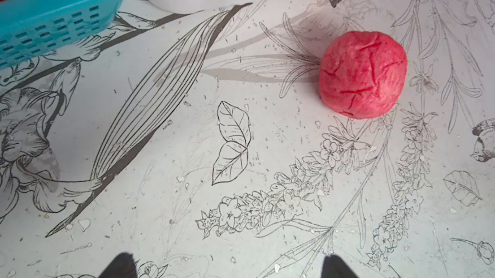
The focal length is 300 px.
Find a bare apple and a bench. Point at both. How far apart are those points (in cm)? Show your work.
Bare apple: at (363, 74), depth ≈ 23.4 cm
Bench: at (234, 186), depth ≈ 24.5 cm
Difference in the image plane ≈ 13.2 cm
Depth difference = 24.5 - 23.4 = 1.1 cm
Straight-line distance = sqrt(difference in the image plane^2 + depth difference^2) = sqrt(13.2^2 + 1.1^2) = 13.2 cm
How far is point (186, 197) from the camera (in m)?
0.233
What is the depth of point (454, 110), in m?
0.336
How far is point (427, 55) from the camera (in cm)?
34.7
